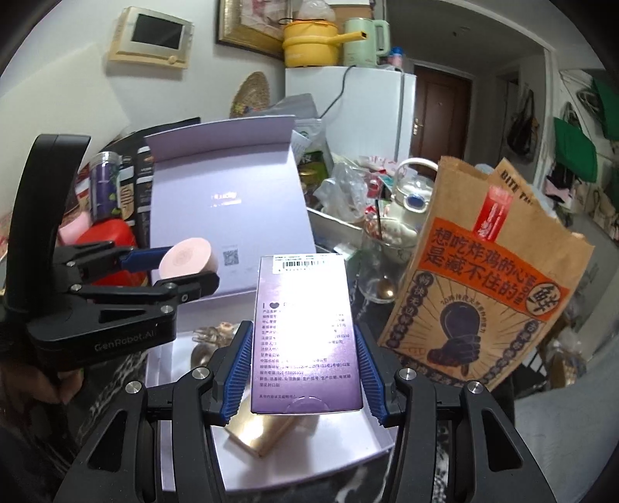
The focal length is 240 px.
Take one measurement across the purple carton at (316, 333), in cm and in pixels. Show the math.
Actual size ≈ 4.8 cm
Opposite edges: (253, 335), (353, 332)
Size in pixels = √((353 − 253)² + (335 − 332)²) = 100 px
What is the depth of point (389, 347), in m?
0.228
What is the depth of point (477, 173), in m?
0.156
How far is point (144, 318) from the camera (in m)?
0.093
